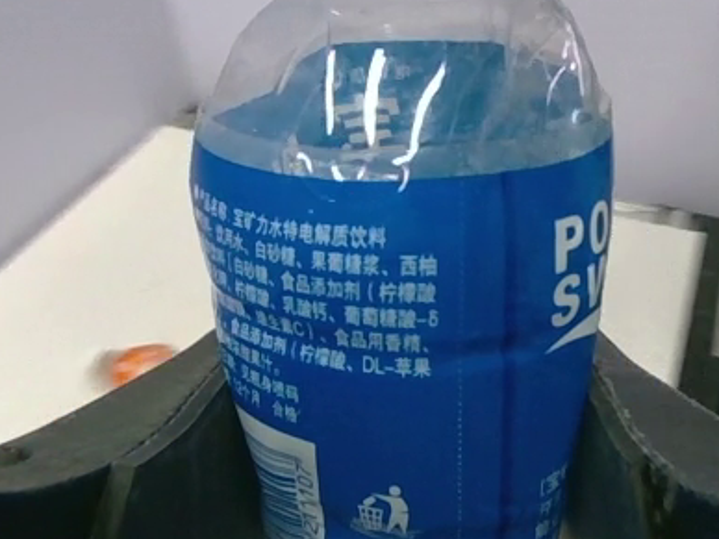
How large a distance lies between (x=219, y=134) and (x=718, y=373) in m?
0.719

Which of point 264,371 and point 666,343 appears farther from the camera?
point 666,343

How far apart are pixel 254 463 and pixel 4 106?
2.801 ft

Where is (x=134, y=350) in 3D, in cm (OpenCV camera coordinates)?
(-19.2, 6.9, 72.2)

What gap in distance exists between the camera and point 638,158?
906mm

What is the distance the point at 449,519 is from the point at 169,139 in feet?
3.372

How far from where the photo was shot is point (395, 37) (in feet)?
0.269

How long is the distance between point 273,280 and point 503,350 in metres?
0.025

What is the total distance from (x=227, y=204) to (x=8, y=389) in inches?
30.06

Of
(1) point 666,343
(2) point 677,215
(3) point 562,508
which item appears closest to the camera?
(3) point 562,508

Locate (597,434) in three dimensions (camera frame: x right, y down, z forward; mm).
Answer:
(27, 19, 91)

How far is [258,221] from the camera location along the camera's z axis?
0.083m

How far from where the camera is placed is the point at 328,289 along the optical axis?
0.083m

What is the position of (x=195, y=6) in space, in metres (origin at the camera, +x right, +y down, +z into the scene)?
(-0.212, -0.343, 1.052)

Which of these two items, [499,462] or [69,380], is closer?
[499,462]

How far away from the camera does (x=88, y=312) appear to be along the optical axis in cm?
84.5

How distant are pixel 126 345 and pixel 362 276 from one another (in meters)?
0.759

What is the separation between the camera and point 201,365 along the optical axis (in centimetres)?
10.9

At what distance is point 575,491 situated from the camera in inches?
4.09

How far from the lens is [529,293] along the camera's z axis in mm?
84

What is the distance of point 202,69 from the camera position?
1.118 m

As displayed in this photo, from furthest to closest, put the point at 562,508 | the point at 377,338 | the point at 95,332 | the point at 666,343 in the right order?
the point at 95,332, the point at 666,343, the point at 562,508, the point at 377,338

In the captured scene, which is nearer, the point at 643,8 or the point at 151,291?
the point at 643,8
